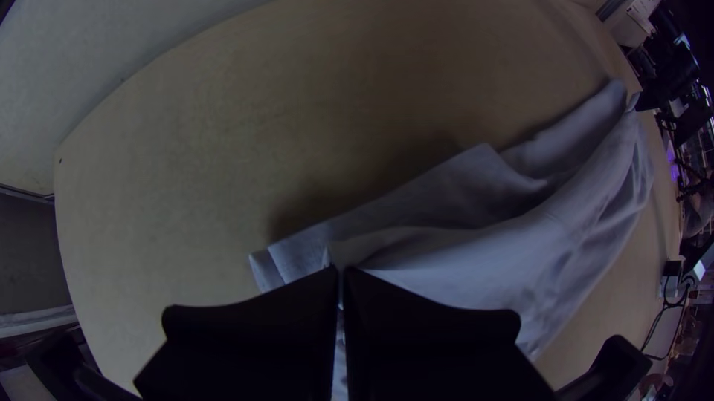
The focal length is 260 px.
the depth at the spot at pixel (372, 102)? 0.197 m
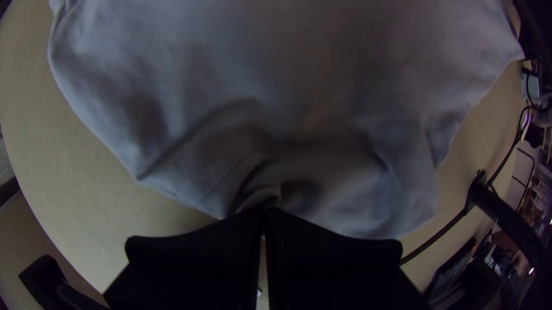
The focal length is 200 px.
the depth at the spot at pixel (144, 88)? 0.089 m
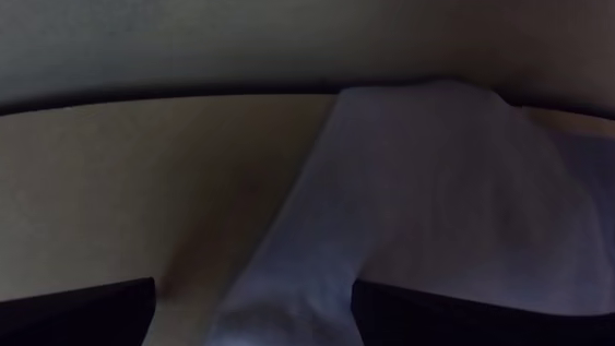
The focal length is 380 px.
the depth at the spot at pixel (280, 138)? 0.143 m
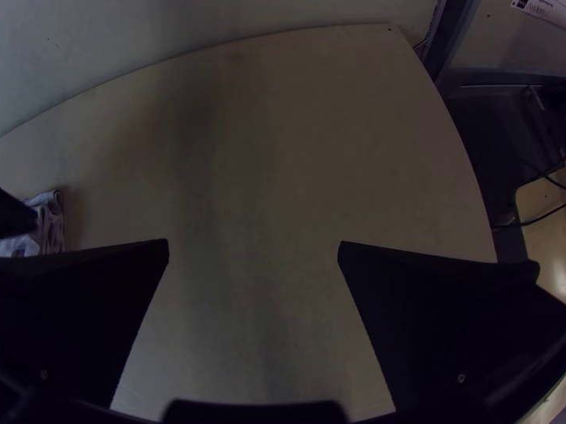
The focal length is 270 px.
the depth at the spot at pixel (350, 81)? 0.358 m
